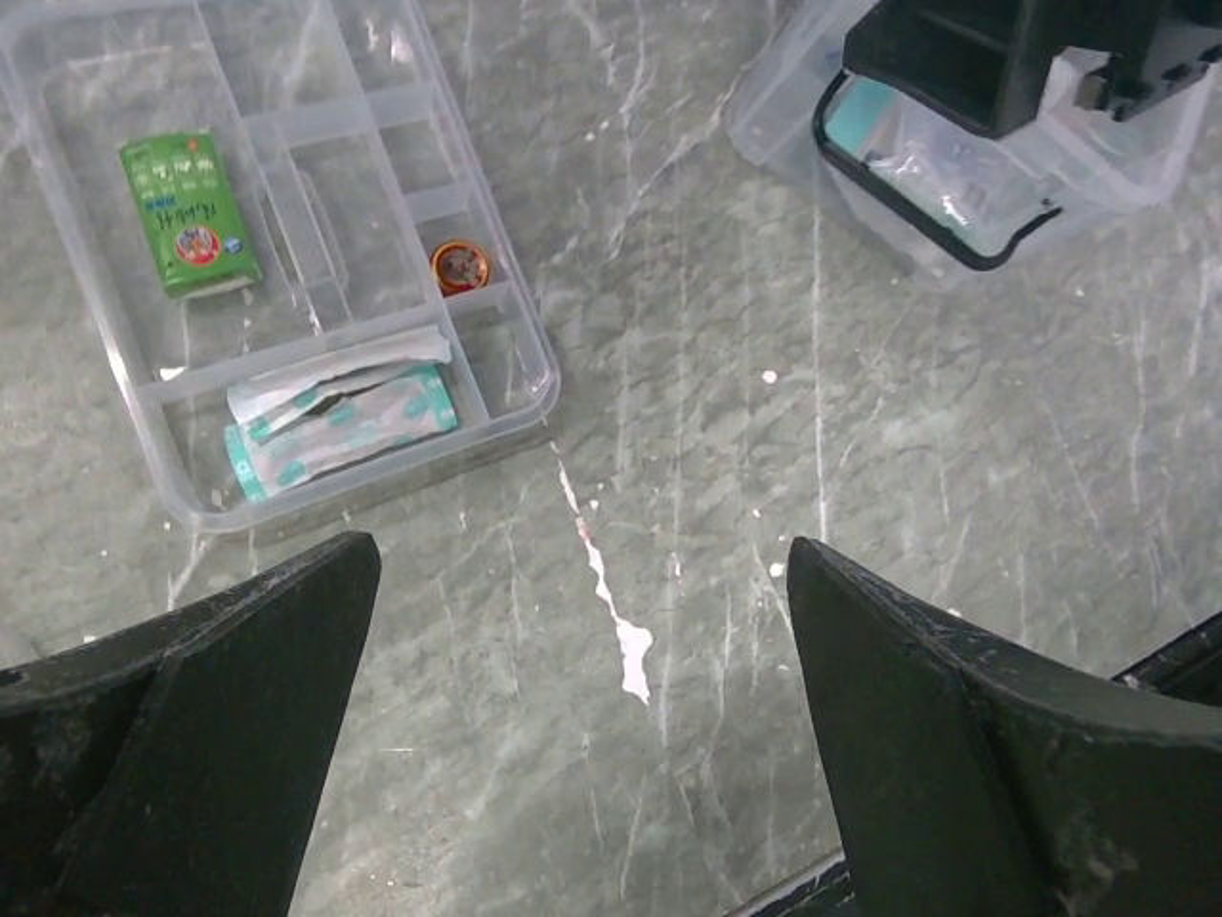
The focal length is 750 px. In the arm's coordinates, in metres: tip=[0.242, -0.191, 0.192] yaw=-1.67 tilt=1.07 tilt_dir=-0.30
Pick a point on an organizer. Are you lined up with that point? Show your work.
Organizer: pixel (541, 373)
Where the gripper would land if it went straight down: (475, 572)
Gap right in the picture: about 0.026 m
Gap up in the picture: about 0.088 m
Picture right, in the arm's axes = (cos(yaw), sin(yaw)) = (cos(-1.67), sin(-1.67)) = (-0.099, -0.995)
Picture up, in the arm's axes = (-sin(yaw), cos(yaw)) = (0.995, -0.099)
Move = gap right * picture right + gap up * picture up = 0.026 * (-0.099, -0.995) + 0.088 * (0.995, -0.099) = (0.085, -0.035) m
Target = tip + move = (0.242, -0.191) + (0.085, -0.035) = (0.327, -0.226) m
Distance to move = sqrt(0.085^2 + (-0.035)^2) = 0.092 m
Lined up (within 0.02 m)? 0.092 >= 0.02, so no
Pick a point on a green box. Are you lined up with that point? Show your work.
Green box: pixel (188, 211)
Where the gripper would land if it went straight down: (475, 572)
Gap right in the picture: about -0.116 m
Gap up in the picture: about 0.132 m
Picture right, in the arm's axes = (cos(yaw), sin(yaw)) = (cos(-1.67), sin(-1.67)) = (-0.099, -0.995)
Picture up, in the arm's axes = (-sin(yaw), cos(yaw)) = (0.995, -0.099)
Move = gap right * picture right + gap up * picture up = -0.116 * (-0.099, -0.995) + 0.132 * (0.995, -0.099) = (0.143, 0.102) m
Target = tip + move = (0.242, -0.191) + (0.143, 0.102) = (0.385, -0.089) m
Distance to move = sqrt(0.143^2 + 0.102^2) = 0.176 m
Lined up (within 0.02 m)? 0.176 >= 0.02, so no
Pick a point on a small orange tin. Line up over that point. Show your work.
Small orange tin: pixel (459, 264)
Where the gripper would land if it went straight down: (475, 572)
Gap right in the picture: about -0.012 m
Gap up in the picture: about 0.133 m
Picture right, in the arm's axes = (cos(yaw), sin(yaw)) = (cos(-1.67), sin(-1.67)) = (-0.099, -0.995)
Picture up, in the arm's axes = (-sin(yaw), cos(yaw)) = (0.995, -0.099)
Move = gap right * picture right + gap up * picture up = -0.012 * (-0.099, -0.995) + 0.133 * (0.995, -0.099) = (0.134, -0.001) m
Target = tip + move = (0.242, -0.191) + (0.134, -0.001) = (0.376, -0.192) m
Distance to move = sqrt(0.134^2 + (-0.001)^2) = 0.134 m
Lined up before moving (within 0.02 m)? 0.134 >= 0.02, so no
